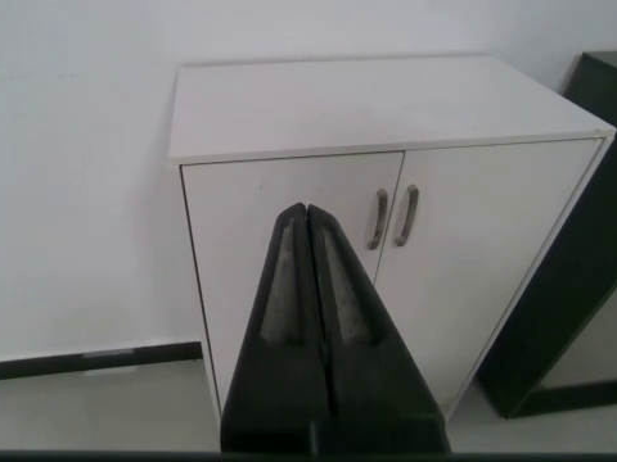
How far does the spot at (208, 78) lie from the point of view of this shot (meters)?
The camera is 0.624 meters from the spot at (208, 78).
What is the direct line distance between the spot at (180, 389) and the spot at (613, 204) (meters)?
Around 1.015 meters.
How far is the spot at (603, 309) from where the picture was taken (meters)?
Roughly 0.810 meters from the viewpoint.
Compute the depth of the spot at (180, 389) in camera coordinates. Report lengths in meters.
1.062 meters.
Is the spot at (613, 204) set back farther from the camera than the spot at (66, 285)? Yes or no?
no
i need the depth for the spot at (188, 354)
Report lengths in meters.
I'd estimate 1.112 meters.
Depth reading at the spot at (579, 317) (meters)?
Maybe 0.841 meters.
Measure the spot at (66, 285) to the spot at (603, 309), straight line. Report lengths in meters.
I'd say 1.080 meters.
